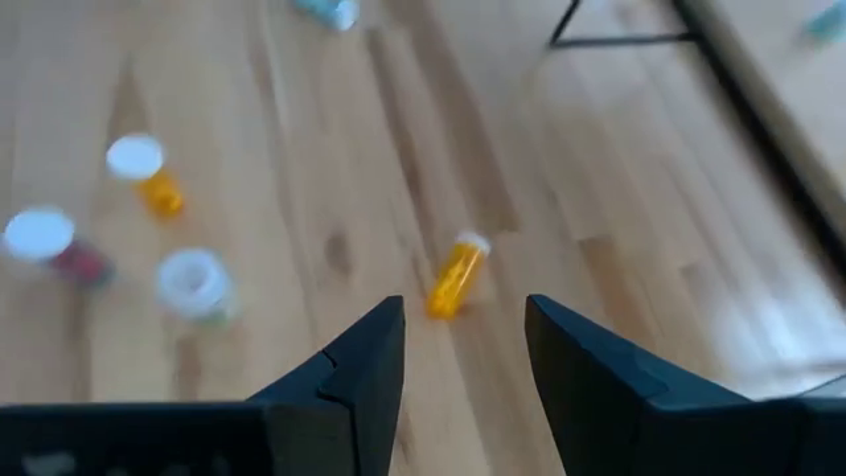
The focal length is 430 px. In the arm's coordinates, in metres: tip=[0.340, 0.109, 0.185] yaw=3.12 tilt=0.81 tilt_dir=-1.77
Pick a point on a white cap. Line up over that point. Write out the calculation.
White cap: at (40, 229)
Spot straight below the gripper: (392, 389)
Error right in the picture: about -0.191 m
Error up in the picture: about 0.067 m
Picture right, in the arm's axes = (cos(yaw), sin(yaw)) = (cos(3.12), sin(3.12)) = (-1.000, 0.022)
Picture up, in the arm's axes = (-sin(yaw), cos(yaw)) = (-0.022, -1.000)
Move = error right * picture right + error up * picture up = -0.191 * (-1.000, 0.022) + 0.067 * (-0.022, -1.000) = (0.190, -0.071) m
New position = tip + move = (0.340, 0.109) + (0.190, -0.071) = (0.530, 0.038) m
Length of the move = sqrt(0.190^2 + (-0.071)^2) = 0.203 m
Lined up to begin with (within 0.02 m)? 0.203 >= 0.02, so no
